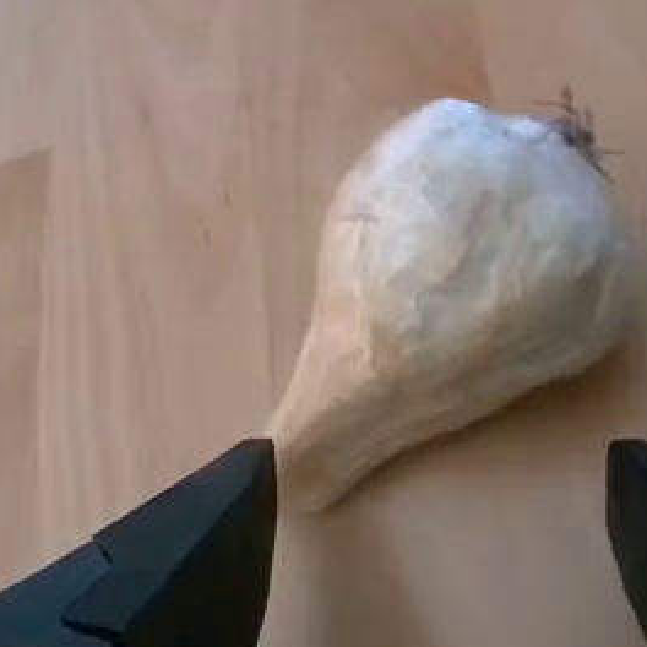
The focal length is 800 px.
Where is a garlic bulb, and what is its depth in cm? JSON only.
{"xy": [476, 270], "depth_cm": 9.8}
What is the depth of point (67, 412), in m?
0.141
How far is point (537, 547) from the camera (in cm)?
10.8
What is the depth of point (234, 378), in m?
0.134
